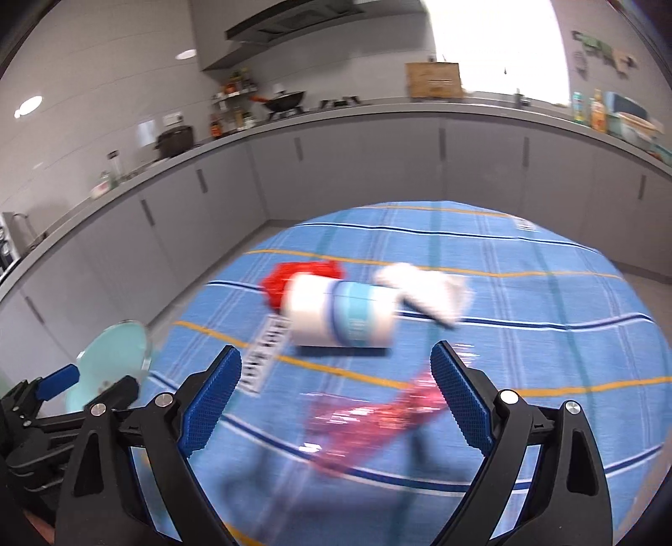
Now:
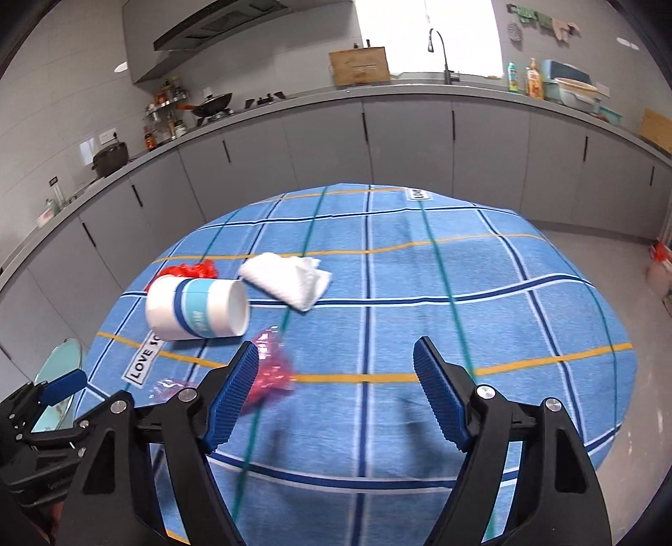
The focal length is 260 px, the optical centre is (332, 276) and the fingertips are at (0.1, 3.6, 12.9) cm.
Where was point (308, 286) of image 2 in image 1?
[463, 303]
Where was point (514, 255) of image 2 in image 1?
[607, 293]
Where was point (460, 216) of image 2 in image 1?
[563, 251]
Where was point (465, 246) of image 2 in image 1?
[572, 280]
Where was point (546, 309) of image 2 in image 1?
[631, 342]
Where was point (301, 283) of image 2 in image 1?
[453, 299]
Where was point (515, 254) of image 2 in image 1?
[608, 293]
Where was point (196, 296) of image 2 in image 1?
[360, 303]
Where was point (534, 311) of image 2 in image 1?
[623, 342]
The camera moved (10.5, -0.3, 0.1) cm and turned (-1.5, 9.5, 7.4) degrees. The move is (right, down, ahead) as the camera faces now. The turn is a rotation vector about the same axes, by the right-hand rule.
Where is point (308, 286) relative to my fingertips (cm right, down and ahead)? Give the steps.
Match in image 1: (463, 303)
Lens distortion: too large to triangulate
Estimated depth ~ 23.5 cm
Right of the camera = (x - centre x) * depth / focal length = (308 - 332) * 23.5 / 260 = -2.2 cm
Down from the camera = (y - centre y) * depth / focal length = (286 - 276) * 23.5 / 260 = 0.9 cm
Offset = (right, down, depth) - fingertips = (-2.2, 0.9, 23.5) - (0.1, 3.6, 12.9) = (-2.3, -2.7, 10.6) cm
Would closing now pinch that exact spot? no
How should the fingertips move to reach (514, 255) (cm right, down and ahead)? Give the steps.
Match in image 1: (607, 293)
Lens distortion: too large to triangulate
Estimated depth ~ 21.9 cm
Right of the camera ~ 18.6 cm
Down from the camera ~ -2.2 cm
Offset = (right, down, depth) - fingertips = (18.6, -2.2, 21.9) - (0.1, 3.6, 12.9) = (18.5, -5.8, 9.0) cm
Would closing now pinch that exact spot? no
